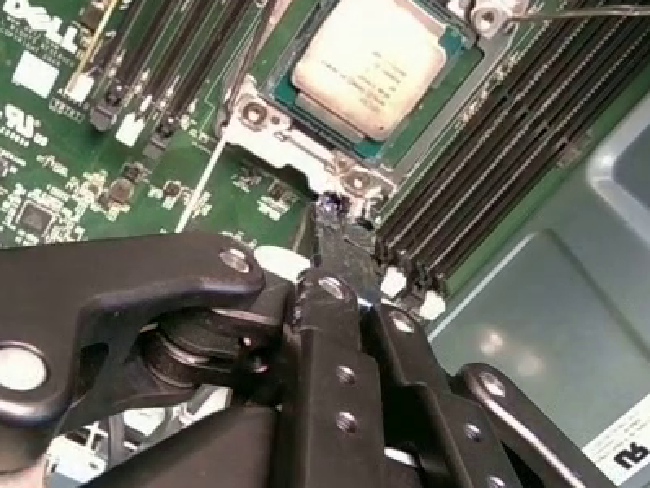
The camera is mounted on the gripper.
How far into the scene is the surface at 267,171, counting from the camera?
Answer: The surface at 267,171 sits about 0.248 m away.
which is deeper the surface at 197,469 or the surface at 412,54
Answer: It's the surface at 412,54.
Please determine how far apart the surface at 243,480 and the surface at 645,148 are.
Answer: 0.215 m or so.
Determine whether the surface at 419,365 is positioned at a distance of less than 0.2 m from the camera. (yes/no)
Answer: yes
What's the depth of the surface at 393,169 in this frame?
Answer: I'd say 0.250 m.
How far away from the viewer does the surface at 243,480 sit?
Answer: Around 0.074 m.
